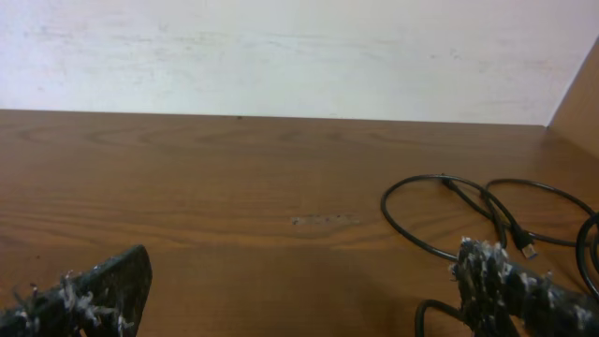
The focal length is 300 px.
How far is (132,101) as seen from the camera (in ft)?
1.93

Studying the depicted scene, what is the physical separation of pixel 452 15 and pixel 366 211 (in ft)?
1.31

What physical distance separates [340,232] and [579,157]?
1.607 ft

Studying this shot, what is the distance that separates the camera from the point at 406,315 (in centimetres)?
26.1

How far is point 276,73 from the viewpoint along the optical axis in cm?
56.8

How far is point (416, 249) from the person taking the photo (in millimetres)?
327

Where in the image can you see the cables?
(384, 208)

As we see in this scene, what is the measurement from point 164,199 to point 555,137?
2.353ft

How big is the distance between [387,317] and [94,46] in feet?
2.04

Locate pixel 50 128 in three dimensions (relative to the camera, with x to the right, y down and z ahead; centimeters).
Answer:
(-43.1, -6.7, 52.5)

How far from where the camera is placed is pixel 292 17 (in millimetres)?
520

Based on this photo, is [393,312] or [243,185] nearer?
[393,312]

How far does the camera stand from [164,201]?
0.37 meters

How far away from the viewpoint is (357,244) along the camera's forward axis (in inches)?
12.96

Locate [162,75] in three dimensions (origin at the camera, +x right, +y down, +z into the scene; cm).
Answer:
(-25.1, -17.1, 56.4)

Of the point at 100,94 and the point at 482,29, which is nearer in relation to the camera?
the point at 482,29

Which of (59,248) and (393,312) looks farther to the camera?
(59,248)

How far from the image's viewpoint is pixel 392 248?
1.071 feet
